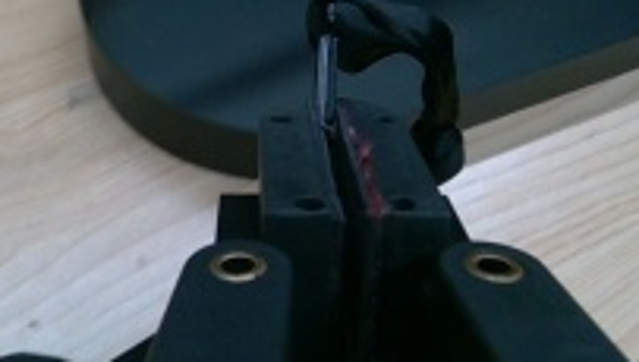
Looking from the camera, how much further away is pixel (133,1) than the black oval tray at (133,80), in centimeters? Tell me briefly.
=> Estimated 5.7 cm.
Let me know the depth of pixel (243,250). Give it in centimeters. Answer in a sentence.
=> That's 7.5 cm.
what depth is pixel (574,149) at
Give it in centimeters. Tell me briefly.
=> 27.7 cm or so.
Range to pixel (58,86), in centimeters? Tell me briefly.
=> Somewhere near 25.6 cm.
